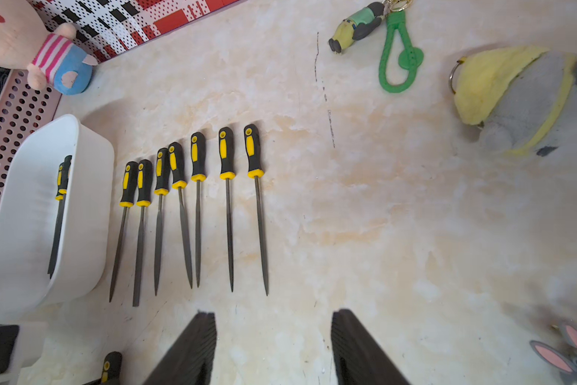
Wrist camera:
> how much sideways and how much vertical for the gripper to target the grey-and-yellow plush at (521, 99)
(in cm)
16.3 centimeters to the right / 6.3 centimeters up
> Along the gripper's pointing direction, how far is the fingertip plane from the grey-and-yellow plush at (521, 99) in cm?
10.8 centimeters
